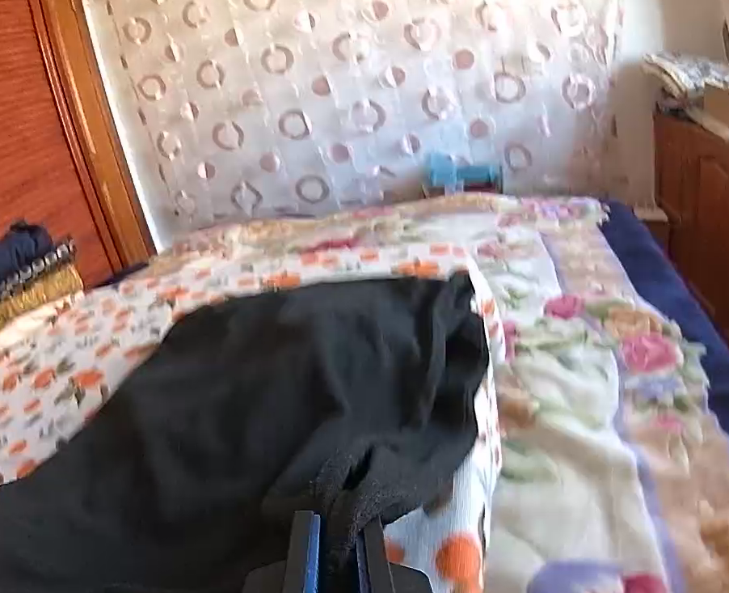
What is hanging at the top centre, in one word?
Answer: Curtain
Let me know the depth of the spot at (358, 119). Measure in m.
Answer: ~2.17 m
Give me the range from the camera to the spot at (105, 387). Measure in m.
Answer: ~0.41 m
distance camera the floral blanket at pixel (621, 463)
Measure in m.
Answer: ~0.56 m
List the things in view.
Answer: Black cloth, bed, floral covers, curtain, wooden furniture, light blue object, gripper
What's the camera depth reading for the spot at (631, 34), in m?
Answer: ~1.75 m
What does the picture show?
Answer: A gripper holds a piece of black fabric over a bed covered with floral cloths, with a circle-patterned curtain behind it.
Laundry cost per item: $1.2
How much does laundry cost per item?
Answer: Laundry costs $1.2 per item.
